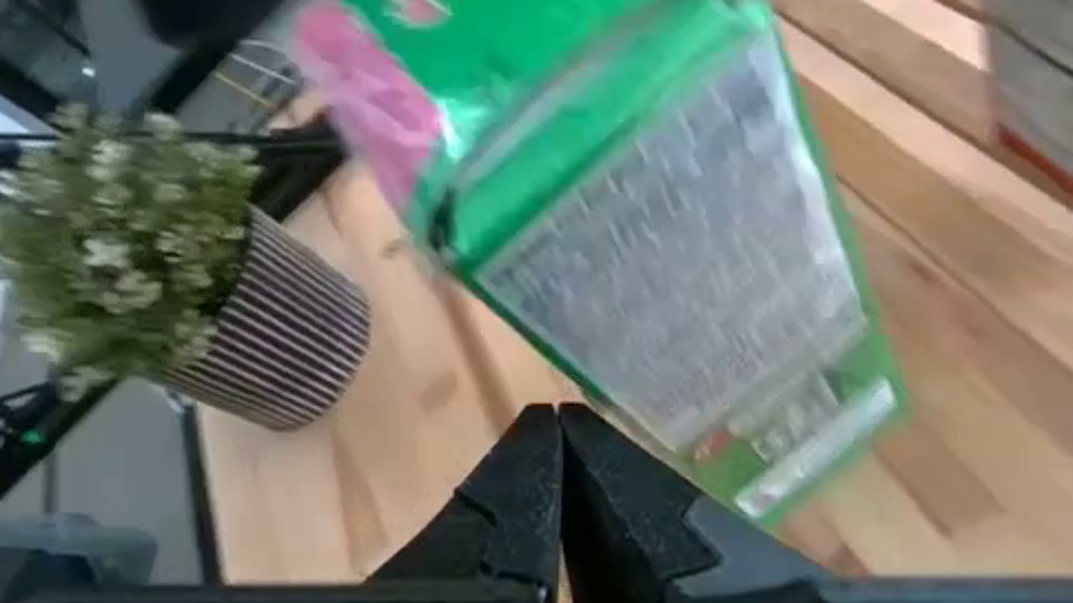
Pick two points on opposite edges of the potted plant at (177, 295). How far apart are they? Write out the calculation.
Actual size ≈ 23.7 cm
Endpoints: (58, 139), (280, 429)
Size in the image = √((280 − 58)² + (429 − 139)²) = 365 px
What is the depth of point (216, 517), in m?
0.54
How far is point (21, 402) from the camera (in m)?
0.76
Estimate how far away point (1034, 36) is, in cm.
13.0
